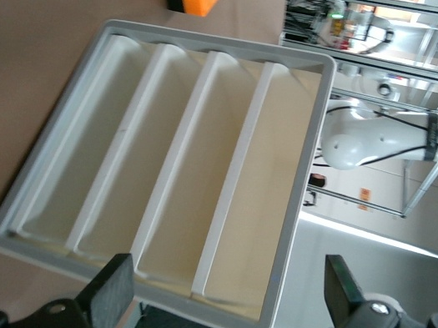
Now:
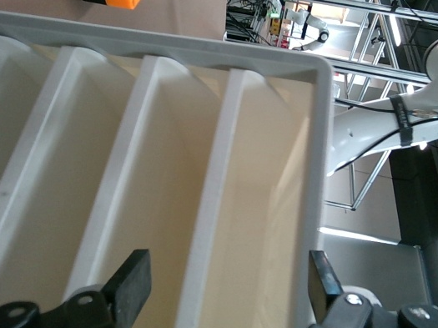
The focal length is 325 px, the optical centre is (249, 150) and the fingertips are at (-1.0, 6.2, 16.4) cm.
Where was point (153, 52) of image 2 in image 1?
[215, 48]
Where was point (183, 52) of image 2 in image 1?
[235, 49]
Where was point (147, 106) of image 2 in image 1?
[207, 87]
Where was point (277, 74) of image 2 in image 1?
[298, 67]
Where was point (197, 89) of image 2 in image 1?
[243, 76]
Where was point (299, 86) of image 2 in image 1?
[315, 76]
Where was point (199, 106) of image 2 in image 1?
[244, 88]
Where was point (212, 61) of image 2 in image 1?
[253, 56]
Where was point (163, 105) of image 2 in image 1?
[219, 86]
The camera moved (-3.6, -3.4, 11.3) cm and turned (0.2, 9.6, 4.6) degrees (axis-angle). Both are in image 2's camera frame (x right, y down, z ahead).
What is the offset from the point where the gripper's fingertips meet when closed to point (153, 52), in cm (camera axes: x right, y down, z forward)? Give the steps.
Same point in image 1: (215, 48)
Lens distortion: small
Corrected for the turn = (215, 48) rotated by (-0.2, -9.6, -4.6) degrees = (150, 51)
Parallax in x = 150 - 153 = -3 px, too small to triangulate
Estimated depth: about 25.2 cm
Right of the camera = (x - centre x) * depth / focal length = (153 - 249) * 25.2 / 325 = -7.4 cm
Down from the camera = (y - centre y) * depth / focal length = (52 - 150) * 25.2 / 325 = -7.6 cm
From the fingertips = (right, down, depth) - fingertips = (-7.4, -7.6, 25.2) - (-1.0, 6.2, 16.4) = (-6.4, -13.8, 8.8) cm
Between the fingers? no
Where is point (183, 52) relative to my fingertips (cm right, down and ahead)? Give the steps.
Same point in image 1: (235, 49)
Lens distortion: small
Corrected for the turn = (235, 49) rotated by (-0.2, -9.6, -4.6) degrees = (171, 52)
Parallax in x = 171 - 183 = -12 px
Pixels from centre = 171 - 249 = -78 px
Depth = (focal length * move right - pixels from centre * move ahead) / parallax = (325 * (-3.6) - (-78) * 11.3) / (-12) = (-1170 - (-881.4)) / (-12) = -288.6 / (-12) = 24.1 cm
Right of the camera = (x - centre x) * depth / focal length = (183 - 249) * 24.1 / 325 = -4.9 cm
Down from the camera = (y - centre y) * depth / focal length = (52 - 150) * 24.1 / 325 = -7.3 cm
From the fingertips = (right, down, depth) - fingertips = (-4.9, -7.3, 24.1) - (-1.0, 6.2, 16.4) = (-3.9, -13.5, 7.7) cm
Between the fingers? no
